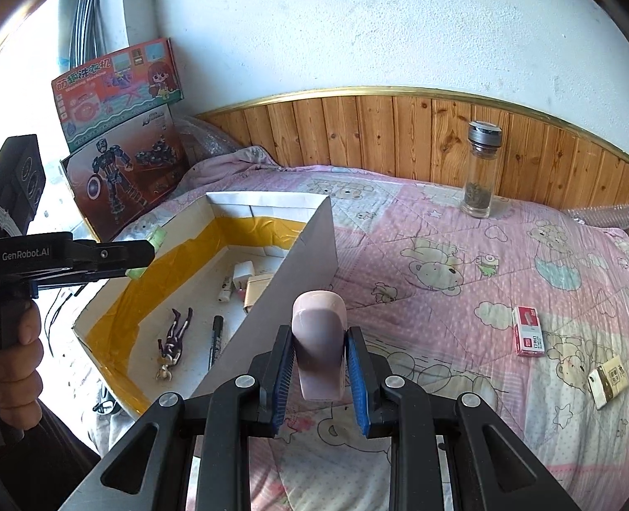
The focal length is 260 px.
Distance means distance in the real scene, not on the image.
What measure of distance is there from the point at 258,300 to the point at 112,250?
113mm

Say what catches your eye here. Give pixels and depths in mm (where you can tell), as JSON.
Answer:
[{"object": "quilt", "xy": [444, 251], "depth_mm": 370}, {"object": "glass bottle", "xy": [481, 171]}]

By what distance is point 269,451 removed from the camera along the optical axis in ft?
0.625

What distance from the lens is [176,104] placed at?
0.745 metres

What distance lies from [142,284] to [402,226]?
432 mm

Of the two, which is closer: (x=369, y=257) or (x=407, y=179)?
(x=369, y=257)

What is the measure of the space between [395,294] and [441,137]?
40.7cm

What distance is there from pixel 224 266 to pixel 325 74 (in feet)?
1.683

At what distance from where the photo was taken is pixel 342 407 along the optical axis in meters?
0.221

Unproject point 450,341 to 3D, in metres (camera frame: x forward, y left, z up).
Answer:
(0.251, -0.157, -0.098)

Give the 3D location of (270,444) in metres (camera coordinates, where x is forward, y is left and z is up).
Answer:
(0.197, 0.044, -0.184)

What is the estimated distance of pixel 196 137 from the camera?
751 millimetres

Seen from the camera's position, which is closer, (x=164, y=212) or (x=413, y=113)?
(x=413, y=113)

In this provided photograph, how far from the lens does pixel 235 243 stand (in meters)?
0.439

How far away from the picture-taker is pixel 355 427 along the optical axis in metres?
0.202

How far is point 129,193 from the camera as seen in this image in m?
0.657

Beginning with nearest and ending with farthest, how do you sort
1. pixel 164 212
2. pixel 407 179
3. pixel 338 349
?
pixel 338 349 → pixel 407 179 → pixel 164 212

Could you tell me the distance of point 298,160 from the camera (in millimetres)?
722
